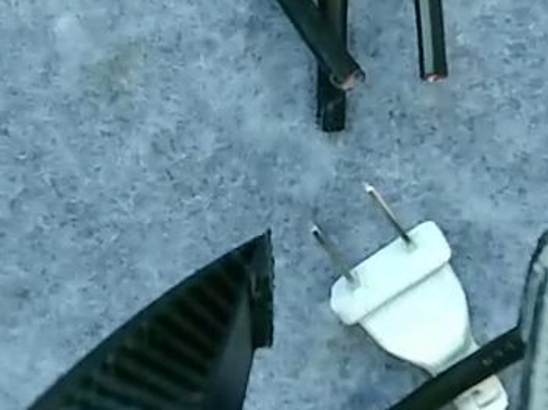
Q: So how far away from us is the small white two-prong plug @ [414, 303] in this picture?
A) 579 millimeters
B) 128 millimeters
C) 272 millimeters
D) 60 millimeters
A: B
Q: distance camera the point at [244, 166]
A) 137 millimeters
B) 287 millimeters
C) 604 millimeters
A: A
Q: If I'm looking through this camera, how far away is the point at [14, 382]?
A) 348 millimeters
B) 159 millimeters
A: B
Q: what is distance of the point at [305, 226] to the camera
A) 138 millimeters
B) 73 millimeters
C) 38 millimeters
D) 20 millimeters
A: A
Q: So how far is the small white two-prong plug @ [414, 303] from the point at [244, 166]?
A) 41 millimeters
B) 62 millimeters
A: A
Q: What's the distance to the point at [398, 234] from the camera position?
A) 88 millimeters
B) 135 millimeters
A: B
